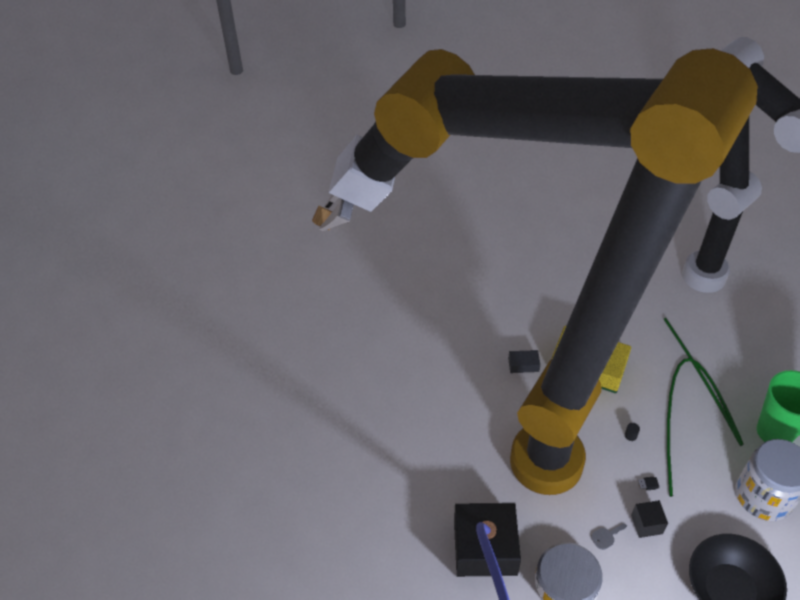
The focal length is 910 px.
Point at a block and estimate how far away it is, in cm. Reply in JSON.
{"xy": [524, 361], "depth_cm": 141.5}
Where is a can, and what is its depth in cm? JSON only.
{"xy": [568, 573], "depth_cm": 118.2}
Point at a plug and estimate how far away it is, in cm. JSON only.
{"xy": [648, 483], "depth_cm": 129.2}
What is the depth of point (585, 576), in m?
1.180
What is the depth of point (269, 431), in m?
1.366
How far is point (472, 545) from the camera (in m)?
1.188
